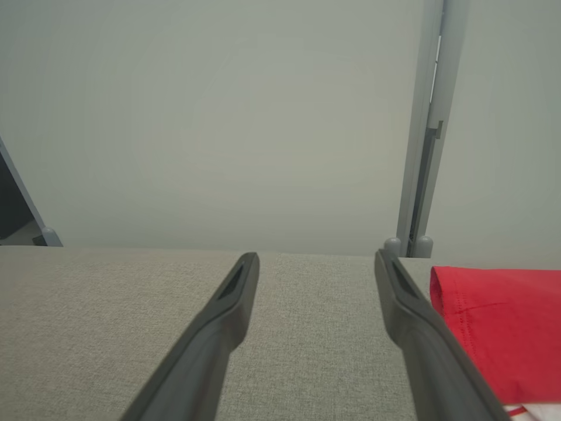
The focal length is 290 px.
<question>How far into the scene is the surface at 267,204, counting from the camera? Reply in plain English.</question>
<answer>The camera is separated from the surface at 267,204 by 69.3 centimetres.</answer>
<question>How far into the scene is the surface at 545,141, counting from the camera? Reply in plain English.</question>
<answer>The camera is separated from the surface at 545,141 by 52.0 centimetres.</answer>
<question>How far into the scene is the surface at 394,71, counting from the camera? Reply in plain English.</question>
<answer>The camera is separated from the surface at 394,71 by 54.0 centimetres.</answer>
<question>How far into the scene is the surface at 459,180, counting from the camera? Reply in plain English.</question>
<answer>The camera is separated from the surface at 459,180 by 58.8 centimetres.</answer>
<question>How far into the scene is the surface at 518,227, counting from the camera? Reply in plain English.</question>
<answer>The camera is separated from the surface at 518,227 by 59.5 centimetres.</answer>
